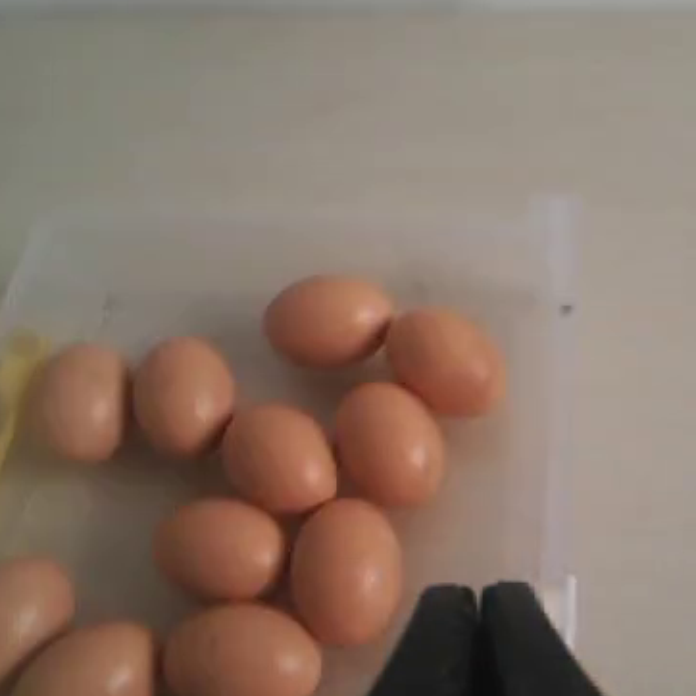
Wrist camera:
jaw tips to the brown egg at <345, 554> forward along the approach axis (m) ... 0.205
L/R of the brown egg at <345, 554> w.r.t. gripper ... left
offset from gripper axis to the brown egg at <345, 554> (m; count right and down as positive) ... [-0.043, 0.103]
